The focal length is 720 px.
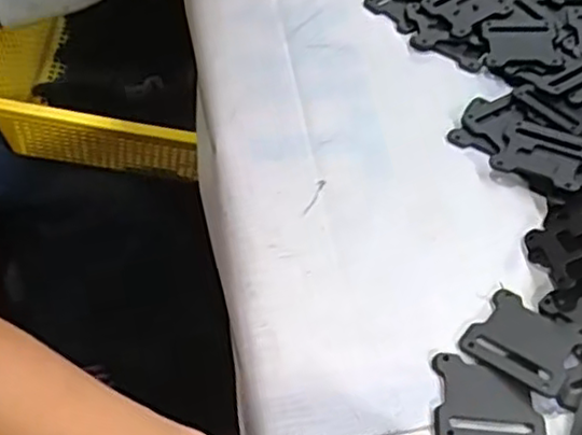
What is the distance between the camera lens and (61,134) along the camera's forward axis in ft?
2.00

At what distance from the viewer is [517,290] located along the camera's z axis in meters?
0.38

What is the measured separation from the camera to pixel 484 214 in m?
0.41

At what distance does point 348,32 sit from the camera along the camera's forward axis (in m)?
0.49

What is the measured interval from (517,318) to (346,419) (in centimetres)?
10.4

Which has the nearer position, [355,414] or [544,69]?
[355,414]

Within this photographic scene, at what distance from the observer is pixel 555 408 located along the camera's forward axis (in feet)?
1.11

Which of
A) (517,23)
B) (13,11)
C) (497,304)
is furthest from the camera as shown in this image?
(13,11)

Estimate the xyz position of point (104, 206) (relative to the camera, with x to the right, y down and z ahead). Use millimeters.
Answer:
(-179, -11, 694)

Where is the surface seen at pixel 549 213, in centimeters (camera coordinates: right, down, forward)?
(14.6, -0.2, 40.5)

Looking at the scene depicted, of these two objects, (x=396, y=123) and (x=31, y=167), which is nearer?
(x=396, y=123)

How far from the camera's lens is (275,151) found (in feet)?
1.39

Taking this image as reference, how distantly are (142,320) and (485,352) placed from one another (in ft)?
1.55

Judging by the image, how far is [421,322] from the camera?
1.183 feet

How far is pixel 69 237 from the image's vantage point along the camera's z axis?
70.6 centimetres

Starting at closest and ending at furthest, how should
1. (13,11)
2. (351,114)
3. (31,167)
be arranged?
(351,114)
(13,11)
(31,167)

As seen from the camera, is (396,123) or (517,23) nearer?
(396,123)

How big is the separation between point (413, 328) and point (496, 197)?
10.4 centimetres

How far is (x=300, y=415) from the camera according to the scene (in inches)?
13.21

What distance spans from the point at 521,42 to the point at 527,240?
15.6 centimetres

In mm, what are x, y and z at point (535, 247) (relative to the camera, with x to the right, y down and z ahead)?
(132, 16, 386)

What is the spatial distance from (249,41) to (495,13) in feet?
0.56

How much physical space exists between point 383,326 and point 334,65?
190 mm
